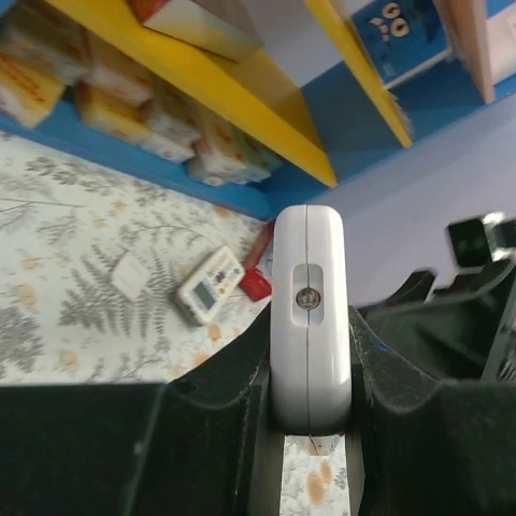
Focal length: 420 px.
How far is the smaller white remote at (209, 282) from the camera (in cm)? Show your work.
Real span ≈ 4.8 cm
Edges: (196, 271), (226, 297)
Span in pixels = √((226 − 196)² + (297 − 271)²) = 40 px
Depth = focal length × real span / span in pixels = 420 × 4.8 / 40 = 50.4 cm
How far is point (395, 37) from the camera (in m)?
0.531
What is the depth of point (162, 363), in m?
0.401
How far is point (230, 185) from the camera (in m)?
0.650
